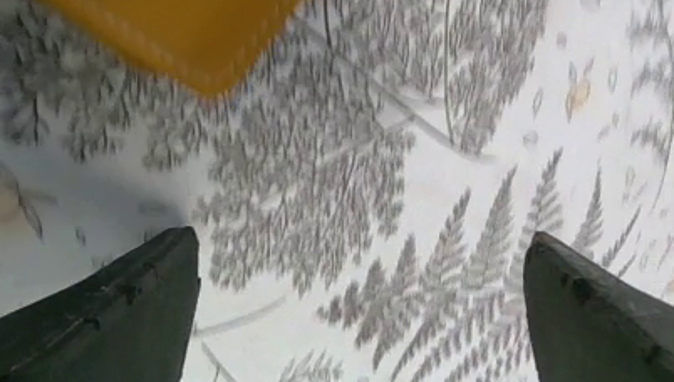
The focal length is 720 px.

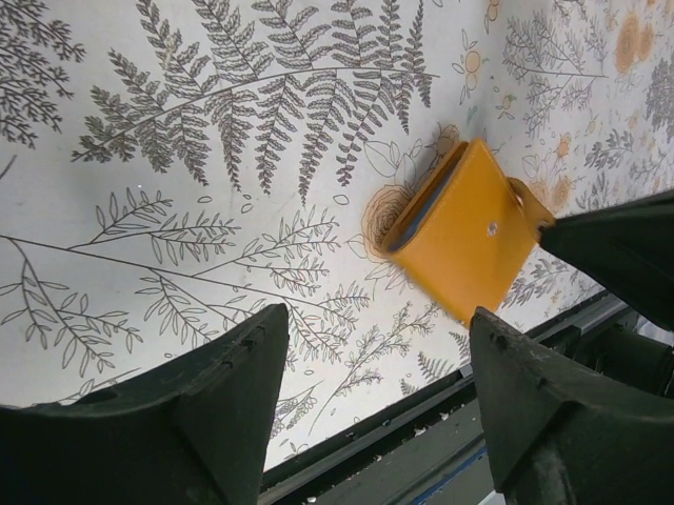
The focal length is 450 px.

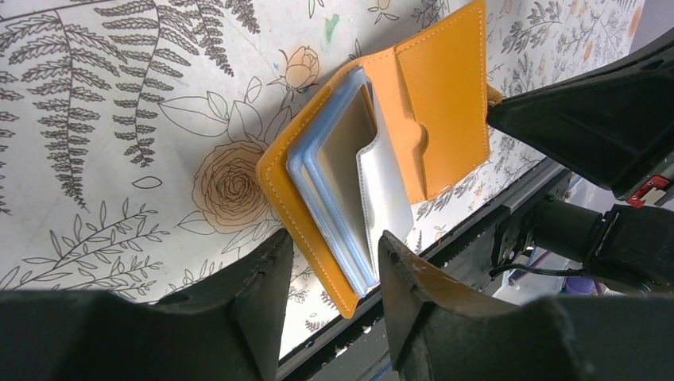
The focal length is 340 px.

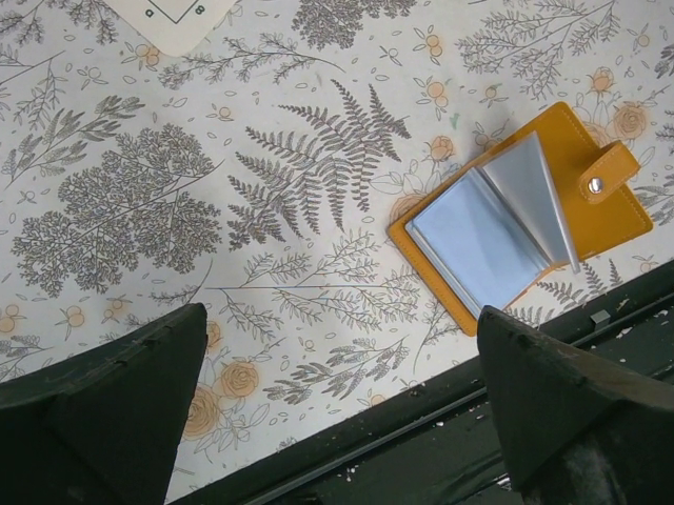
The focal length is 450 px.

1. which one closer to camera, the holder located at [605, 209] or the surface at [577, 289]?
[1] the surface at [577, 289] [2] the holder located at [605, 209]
2
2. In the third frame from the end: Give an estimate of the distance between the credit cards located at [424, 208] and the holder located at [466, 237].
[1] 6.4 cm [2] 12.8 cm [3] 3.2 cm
3
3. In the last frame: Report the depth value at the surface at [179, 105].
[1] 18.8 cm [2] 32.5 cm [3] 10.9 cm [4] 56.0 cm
2
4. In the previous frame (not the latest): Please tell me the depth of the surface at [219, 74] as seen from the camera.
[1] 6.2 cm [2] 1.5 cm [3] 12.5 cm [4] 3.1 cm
3
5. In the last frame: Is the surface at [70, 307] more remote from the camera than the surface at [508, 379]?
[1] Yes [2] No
1
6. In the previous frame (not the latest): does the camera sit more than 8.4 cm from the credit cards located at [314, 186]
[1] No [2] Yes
2
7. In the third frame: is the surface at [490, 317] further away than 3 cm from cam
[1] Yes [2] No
1
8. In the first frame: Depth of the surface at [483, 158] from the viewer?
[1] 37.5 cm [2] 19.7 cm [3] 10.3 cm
2
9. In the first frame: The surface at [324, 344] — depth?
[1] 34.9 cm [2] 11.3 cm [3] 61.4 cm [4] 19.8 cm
4
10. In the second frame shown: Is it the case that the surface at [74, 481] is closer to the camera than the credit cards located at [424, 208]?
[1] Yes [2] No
1
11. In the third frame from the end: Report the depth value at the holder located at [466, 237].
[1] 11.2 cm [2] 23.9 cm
2
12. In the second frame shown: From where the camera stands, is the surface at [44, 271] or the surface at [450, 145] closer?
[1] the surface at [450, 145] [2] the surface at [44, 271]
2
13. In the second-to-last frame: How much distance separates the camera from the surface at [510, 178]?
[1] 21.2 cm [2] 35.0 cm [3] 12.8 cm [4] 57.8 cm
2
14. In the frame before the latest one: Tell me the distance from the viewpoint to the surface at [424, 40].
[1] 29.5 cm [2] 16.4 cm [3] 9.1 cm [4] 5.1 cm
2
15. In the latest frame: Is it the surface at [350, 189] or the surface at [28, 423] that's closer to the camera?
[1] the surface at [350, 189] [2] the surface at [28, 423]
2
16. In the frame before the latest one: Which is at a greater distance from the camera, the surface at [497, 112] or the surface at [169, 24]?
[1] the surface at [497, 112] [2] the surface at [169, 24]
1
